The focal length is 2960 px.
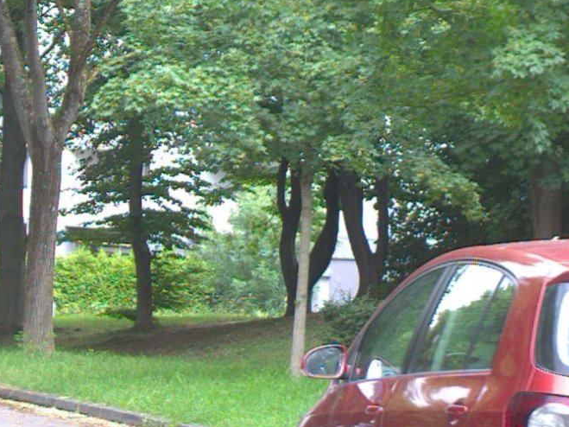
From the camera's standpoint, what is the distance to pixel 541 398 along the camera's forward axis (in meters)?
9.87

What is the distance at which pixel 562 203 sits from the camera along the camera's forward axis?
44267 millimetres

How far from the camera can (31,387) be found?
32.2 m

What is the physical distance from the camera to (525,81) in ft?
73.2

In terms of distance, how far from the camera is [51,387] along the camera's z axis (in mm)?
31453
